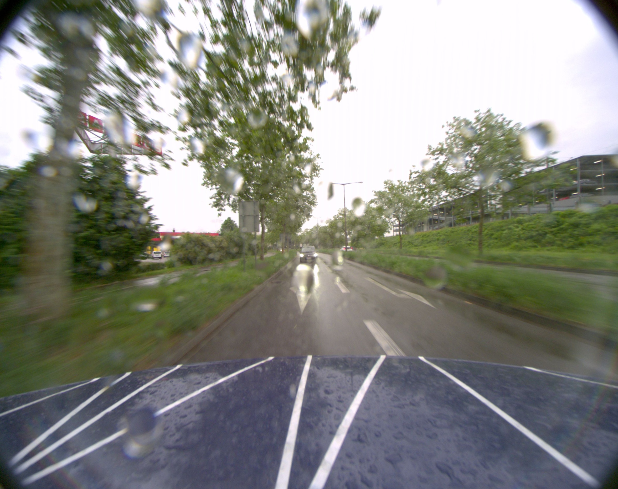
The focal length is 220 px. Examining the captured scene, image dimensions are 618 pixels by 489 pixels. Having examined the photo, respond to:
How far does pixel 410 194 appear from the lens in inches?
1333

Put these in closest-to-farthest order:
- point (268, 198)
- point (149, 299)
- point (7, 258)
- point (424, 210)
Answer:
point (149, 299) < point (7, 258) < point (268, 198) < point (424, 210)

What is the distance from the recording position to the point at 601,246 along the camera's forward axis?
2058 centimetres

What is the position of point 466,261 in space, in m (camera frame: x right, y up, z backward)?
(12.41, -1.11, -17.22)

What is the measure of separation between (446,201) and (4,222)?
91.1ft

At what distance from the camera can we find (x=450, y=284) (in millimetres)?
6939

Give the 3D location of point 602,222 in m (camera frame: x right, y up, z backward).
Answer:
(31.07, 2.54, -23.09)

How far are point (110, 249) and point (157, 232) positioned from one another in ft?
7.39

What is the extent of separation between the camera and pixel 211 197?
1587cm

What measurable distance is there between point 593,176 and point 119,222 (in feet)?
314

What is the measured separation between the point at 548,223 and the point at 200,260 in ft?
138

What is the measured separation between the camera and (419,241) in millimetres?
61440

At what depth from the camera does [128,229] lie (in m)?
11.1

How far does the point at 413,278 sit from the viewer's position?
8972mm

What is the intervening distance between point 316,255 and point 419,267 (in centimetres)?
1385

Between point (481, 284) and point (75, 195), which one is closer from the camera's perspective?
point (481, 284)

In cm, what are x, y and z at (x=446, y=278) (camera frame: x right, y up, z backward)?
(459, -106, -729)

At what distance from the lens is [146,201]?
12485 mm

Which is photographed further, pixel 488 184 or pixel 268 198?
pixel 488 184

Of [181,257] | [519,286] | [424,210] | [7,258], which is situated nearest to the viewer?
[519,286]

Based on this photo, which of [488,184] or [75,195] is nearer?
[75,195]

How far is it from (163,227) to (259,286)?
26.7 feet

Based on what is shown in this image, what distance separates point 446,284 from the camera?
24.0 ft
